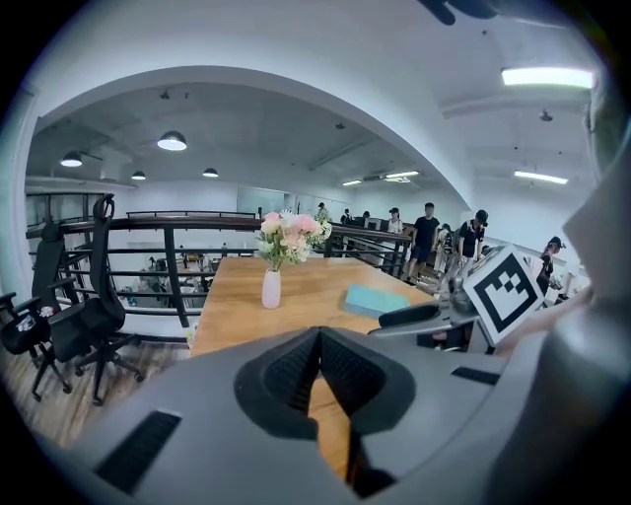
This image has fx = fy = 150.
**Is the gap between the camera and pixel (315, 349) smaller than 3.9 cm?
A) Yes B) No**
B) No

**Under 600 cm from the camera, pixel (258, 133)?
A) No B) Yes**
B) Yes

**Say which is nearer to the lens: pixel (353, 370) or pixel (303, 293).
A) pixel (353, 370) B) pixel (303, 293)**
A) pixel (353, 370)

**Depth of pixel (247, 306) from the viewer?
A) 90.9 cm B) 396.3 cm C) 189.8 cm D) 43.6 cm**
D) 43.6 cm

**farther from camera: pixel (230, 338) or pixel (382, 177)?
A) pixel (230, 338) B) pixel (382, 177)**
B) pixel (382, 177)

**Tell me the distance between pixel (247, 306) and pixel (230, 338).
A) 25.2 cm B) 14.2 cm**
B) 14.2 cm

